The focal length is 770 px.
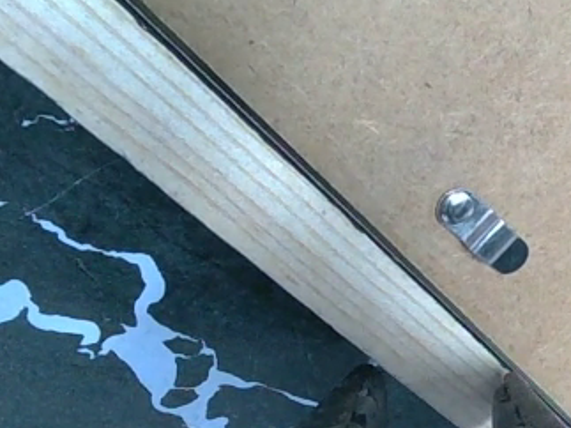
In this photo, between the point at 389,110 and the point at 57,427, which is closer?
the point at 389,110

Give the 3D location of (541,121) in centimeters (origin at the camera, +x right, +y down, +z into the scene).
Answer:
(4.4, -1.6, 12.7)

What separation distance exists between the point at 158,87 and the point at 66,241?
36 millimetres

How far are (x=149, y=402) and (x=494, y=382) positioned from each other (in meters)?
0.066

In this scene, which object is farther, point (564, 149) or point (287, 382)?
point (287, 382)

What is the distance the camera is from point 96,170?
128mm

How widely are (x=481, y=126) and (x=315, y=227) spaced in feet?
0.107

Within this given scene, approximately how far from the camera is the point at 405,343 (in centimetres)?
13.6

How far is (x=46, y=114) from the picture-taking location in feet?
0.404

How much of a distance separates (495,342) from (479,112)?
0.159 feet

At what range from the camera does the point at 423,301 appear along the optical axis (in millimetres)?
133

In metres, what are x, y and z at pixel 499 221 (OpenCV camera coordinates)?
(0.038, 0.001, 0.134)

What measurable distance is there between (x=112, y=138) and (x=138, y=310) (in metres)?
0.038

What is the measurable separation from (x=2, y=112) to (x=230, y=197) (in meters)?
0.034

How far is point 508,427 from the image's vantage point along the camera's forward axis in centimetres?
10.6

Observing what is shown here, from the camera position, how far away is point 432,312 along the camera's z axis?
0.438 ft

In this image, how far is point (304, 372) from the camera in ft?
0.507

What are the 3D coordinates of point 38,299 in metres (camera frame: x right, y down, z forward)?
(-0.040, 0.015, 0.135)

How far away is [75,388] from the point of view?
14.4cm

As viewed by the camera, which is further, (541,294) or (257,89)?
(541,294)

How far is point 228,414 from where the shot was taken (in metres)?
0.155
